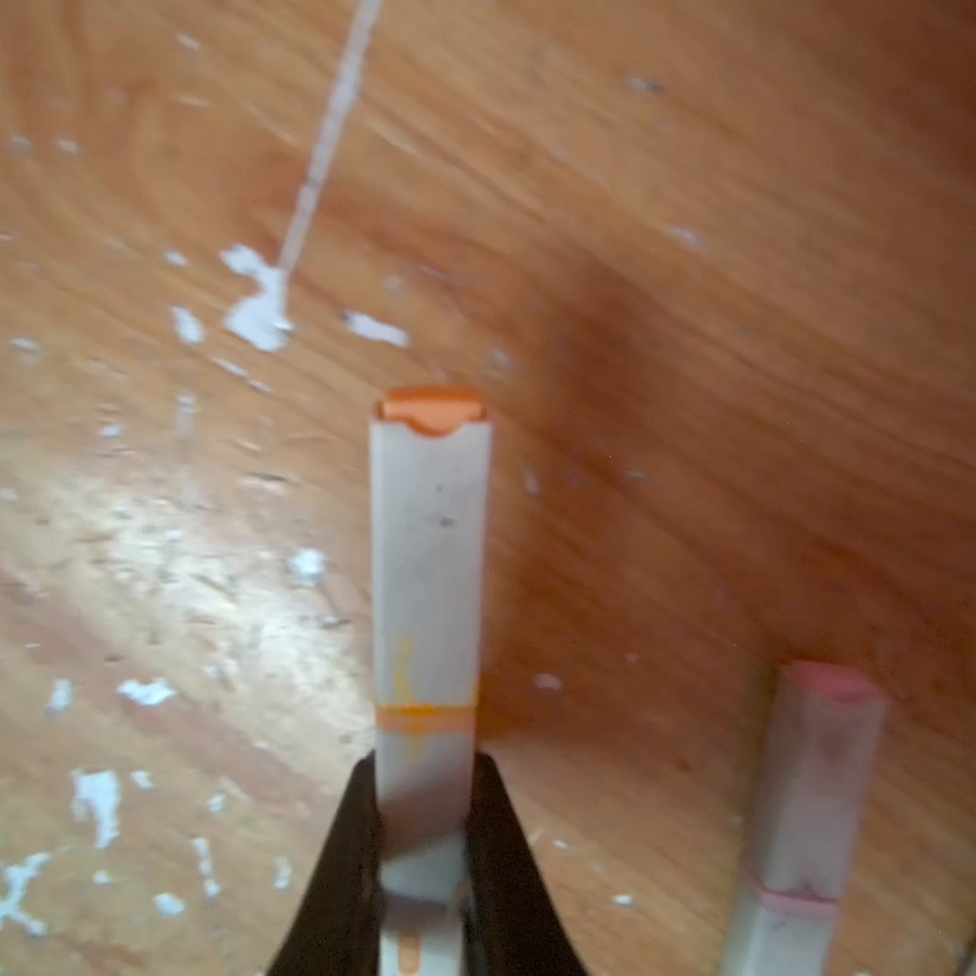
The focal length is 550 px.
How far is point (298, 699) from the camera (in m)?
0.111
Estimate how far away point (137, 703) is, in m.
0.115
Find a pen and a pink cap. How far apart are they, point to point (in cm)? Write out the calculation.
Pen: at (421, 836), depth: about 7.3 cm
Pink cap: at (819, 760), depth: about 9.2 cm
Difference in the image plane: about 6.7 cm
Depth difference = 9.2 - 7.3 = 1.9 cm
Total distance = sqrt(difference in the image plane^2 + depth difference^2) = sqrt(6.7^2 + 1.9^2) = 7.0 cm
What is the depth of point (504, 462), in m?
0.097
